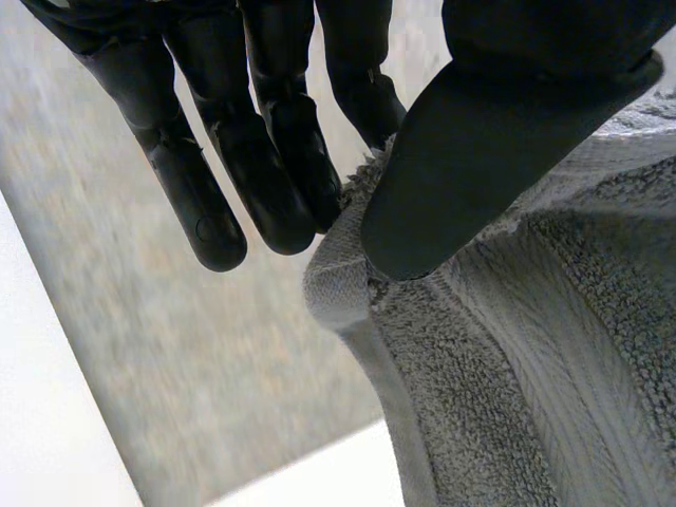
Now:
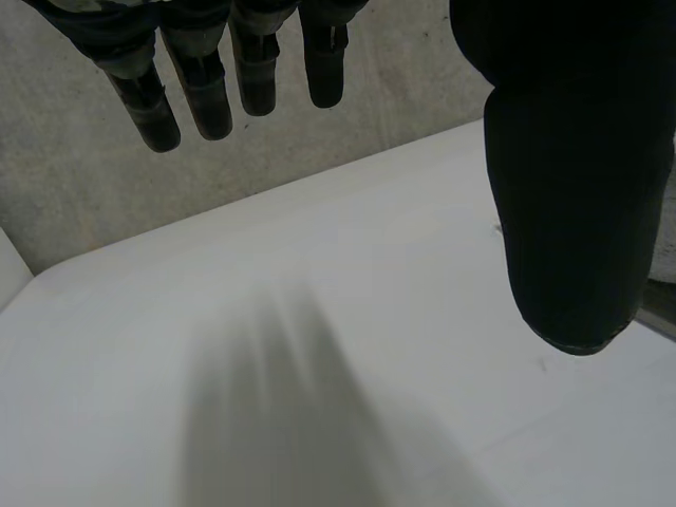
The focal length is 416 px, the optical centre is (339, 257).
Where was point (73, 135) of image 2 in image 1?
[198, 407]
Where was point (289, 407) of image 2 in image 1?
out of view
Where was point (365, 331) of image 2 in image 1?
out of view
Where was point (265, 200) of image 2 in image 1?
[353, 449]
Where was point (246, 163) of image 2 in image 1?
[333, 411]
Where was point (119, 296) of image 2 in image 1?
out of view
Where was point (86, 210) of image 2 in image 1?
[203, 468]
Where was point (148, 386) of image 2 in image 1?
out of view
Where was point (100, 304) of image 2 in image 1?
out of view
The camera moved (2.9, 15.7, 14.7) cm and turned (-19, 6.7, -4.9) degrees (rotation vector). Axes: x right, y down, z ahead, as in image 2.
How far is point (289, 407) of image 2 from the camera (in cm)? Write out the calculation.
Same point in image 1: out of view, so can't triangulate
Estimated depth ≈ 20.9 cm
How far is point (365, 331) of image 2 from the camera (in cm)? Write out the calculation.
Same point in image 1: out of view, so can't triangulate
Estimated depth ≈ 25.0 cm
